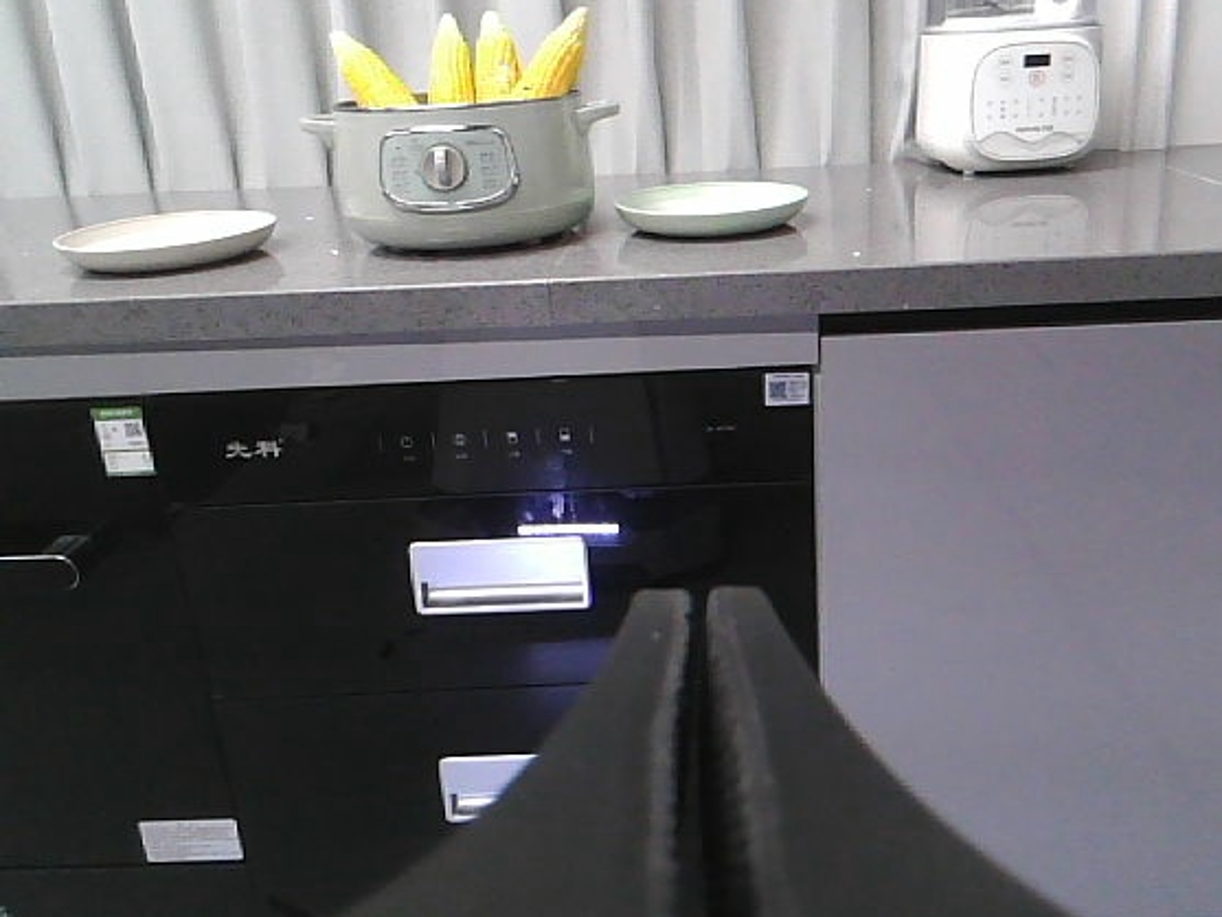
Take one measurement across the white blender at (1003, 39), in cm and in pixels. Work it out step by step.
Physical span ≈ 20.2 cm
Edge pixels: (922, 39), (1100, 39)
Span in pixels = 1100 - 922 = 178 px
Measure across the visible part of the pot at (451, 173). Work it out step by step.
Physical span ≈ 24.0 cm
Edge pixels: (334, 178), (590, 168)
Span in pixels = √((590 - 334)² + (178 - 168)²) = 256 px
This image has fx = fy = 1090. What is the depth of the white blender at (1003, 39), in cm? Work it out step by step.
Depth = focal length · physical span / span in pixels = 1090 · 20.2 / 178 = 123.7 cm
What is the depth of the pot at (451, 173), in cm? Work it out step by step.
Depth = focal length · physical span / span in pixels = 1090 · 24.0 / 256 = 102.2 cm
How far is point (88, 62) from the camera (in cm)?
146.8
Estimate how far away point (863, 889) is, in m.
0.07
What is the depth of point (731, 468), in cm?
97.6
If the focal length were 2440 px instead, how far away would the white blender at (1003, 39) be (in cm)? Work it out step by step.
Depth = focal length · physical span / span in pixels = 2440 · 20.2 / 178 = 276.9 cm
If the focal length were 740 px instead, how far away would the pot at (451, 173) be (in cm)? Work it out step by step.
Depth = focal length · physical span / span in pixels = 740 · 24.0 / 256 = 69.4 cm
